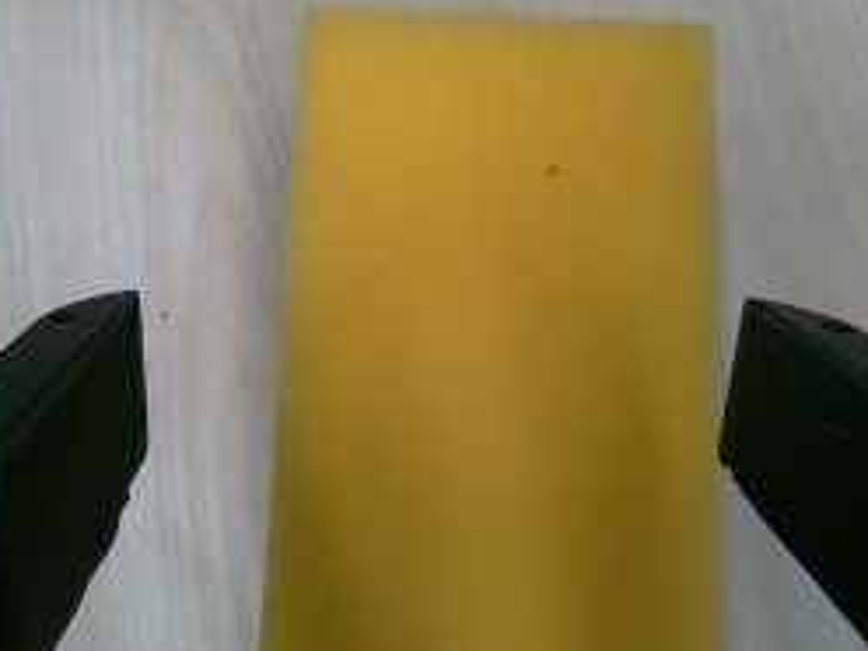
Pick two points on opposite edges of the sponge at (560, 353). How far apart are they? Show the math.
True span ≈ 6.8 cm
Edges: (285, 353), (715, 353)
Span in the image = 715 − 285 = 430 px
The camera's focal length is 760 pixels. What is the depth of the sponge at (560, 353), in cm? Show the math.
Distance from the camera = focal length × true span ÷ span in the image = 760 × 6.8 ÷ 430 = 12.0 cm
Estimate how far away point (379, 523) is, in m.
0.12
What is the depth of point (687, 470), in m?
0.12
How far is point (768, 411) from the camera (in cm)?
8.5
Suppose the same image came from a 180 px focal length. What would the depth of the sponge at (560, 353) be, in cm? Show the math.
Distance from the camera = focal length × true span ÷ span in the image = 180 × 6.8 ÷ 430 = 2.8 cm
